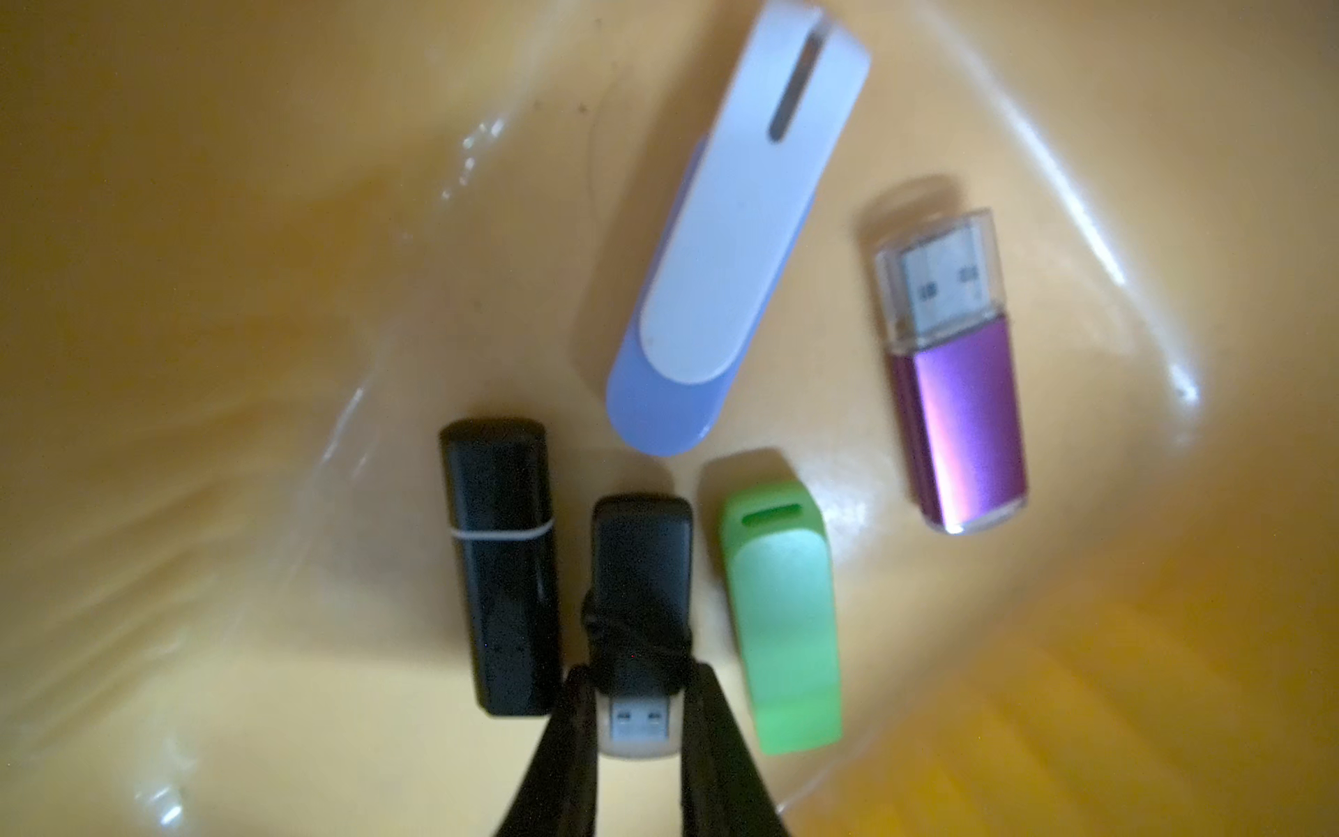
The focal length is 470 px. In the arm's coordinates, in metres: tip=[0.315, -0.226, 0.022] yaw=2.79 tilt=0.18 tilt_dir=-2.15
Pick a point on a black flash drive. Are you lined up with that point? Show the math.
Black flash drive: at (495, 455)
Spot straight below the gripper: (651, 685)
Offset right in the image ≈ -0.026 m
Offset up in the image ≈ 0.049 m
Image right, in the arm's axes = (cos(yaw), sin(yaw)) = (cos(2.79), sin(2.79)) = (-0.939, 0.344)
Image up, in the arm's axes = (-sin(yaw), cos(yaw)) = (-0.344, -0.939)
Move = offset right × image right + offset up × image up = -0.026 × (-0.939, 0.344) + 0.049 × (-0.344, -0.939) = (0.008, -0.055) m
New position = tip + move = (0.315, -0.226) + (0.008, -0.055) = (0.323, -0.281) m
Distance to move = √(0.008² + (-0.055)²) = 0.056 m
Lined up (within 0.02 m)? 0.056 ≥ 0.02, so no
